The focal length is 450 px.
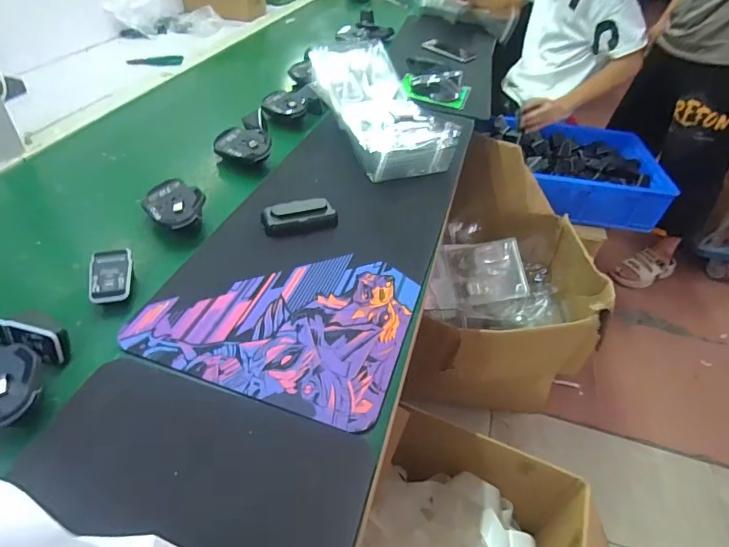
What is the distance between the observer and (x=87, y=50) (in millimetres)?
1095

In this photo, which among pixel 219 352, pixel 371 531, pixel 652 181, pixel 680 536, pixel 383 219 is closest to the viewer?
pixel 219 352

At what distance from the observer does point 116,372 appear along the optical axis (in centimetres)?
45.5

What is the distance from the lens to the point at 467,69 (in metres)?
1.227

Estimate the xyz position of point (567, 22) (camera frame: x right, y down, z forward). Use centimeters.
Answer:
(60.3, -74.5, 133.7)

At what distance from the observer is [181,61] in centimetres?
108.5

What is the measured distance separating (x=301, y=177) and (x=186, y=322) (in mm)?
335

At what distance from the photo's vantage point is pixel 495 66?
1636mm

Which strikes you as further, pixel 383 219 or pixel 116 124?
pixel 116 124

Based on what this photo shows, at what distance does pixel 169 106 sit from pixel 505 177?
2.711 feet

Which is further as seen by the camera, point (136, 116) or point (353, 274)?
point (136, 116)

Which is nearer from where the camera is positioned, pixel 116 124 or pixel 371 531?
pixel 371 531

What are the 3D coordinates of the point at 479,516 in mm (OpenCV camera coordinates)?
(210, 445, 825)

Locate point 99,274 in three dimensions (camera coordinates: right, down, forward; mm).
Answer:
(-309, 1, 525)

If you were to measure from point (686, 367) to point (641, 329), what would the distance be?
178 millimetres

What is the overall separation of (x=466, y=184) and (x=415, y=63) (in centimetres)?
33.1

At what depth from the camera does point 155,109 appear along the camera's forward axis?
3.244ft

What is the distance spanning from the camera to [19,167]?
747mm

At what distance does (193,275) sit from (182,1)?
1188mm

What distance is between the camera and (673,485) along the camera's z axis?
3.647 feet

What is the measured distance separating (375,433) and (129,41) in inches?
48.20

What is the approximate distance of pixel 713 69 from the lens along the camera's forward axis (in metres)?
1.367

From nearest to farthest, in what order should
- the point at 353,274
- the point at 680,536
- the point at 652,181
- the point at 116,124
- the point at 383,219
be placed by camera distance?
the point at 353,274, the point at 383,219, the point at 116,124, the point at 680,536, the point at 652,181
